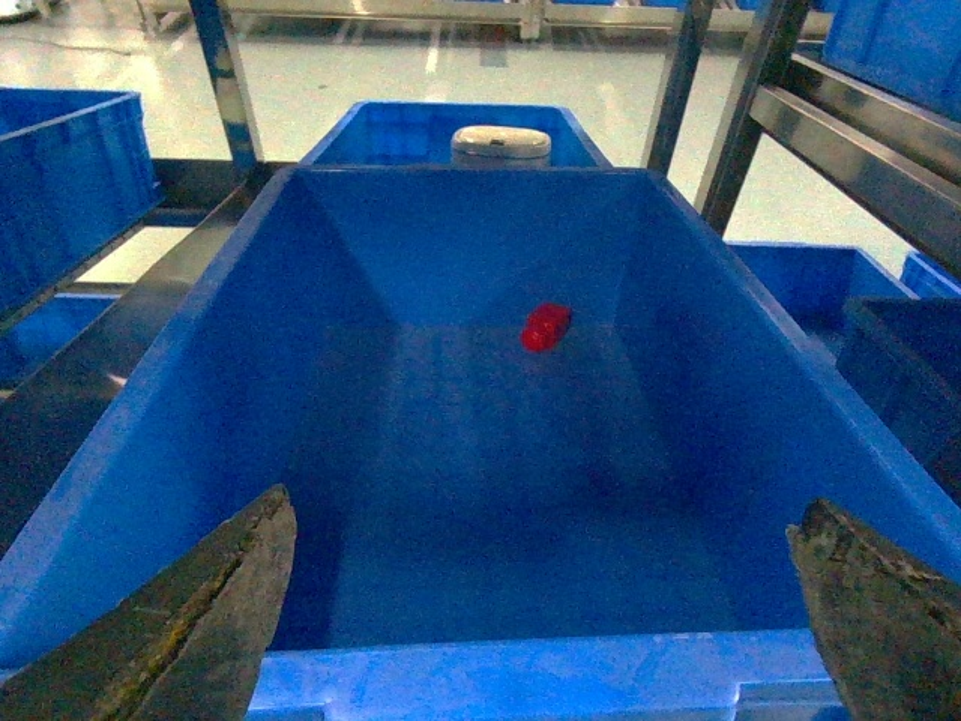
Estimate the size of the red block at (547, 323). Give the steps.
Actual size ≈ 6.0 cm
Opposite edges: (533, 352), (558, 303)
Size in pixels = √((558 - 533)² + (352 - 303)²) = 55 px
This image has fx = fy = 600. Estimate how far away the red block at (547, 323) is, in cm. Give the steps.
Depth = focal length · actual size / size in pixels = 600 · 6.0 / 55 = 65.5 cm
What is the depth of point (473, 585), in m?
0.406
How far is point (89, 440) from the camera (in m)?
0.252
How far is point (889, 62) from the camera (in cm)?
79.8
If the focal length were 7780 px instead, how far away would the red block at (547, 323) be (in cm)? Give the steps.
Depth = focal length · actual size / size in pixels = 7780 · 6.0 / 55 = 848.7 cm
